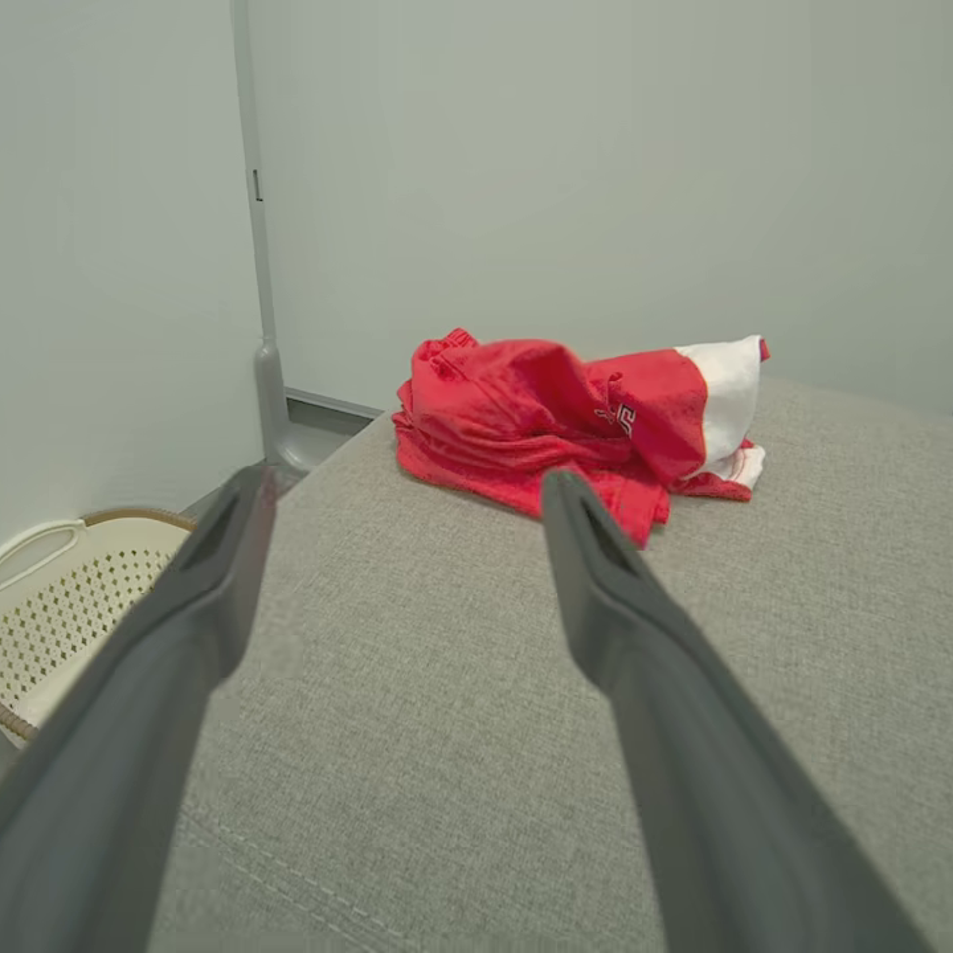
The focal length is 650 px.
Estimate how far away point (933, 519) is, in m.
0.327
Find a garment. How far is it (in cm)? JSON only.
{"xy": [514, 412], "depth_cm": 33.5}
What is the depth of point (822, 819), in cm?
5.4
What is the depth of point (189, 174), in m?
0.685
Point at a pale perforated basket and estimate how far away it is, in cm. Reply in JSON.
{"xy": [20, 630], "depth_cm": 61.8}
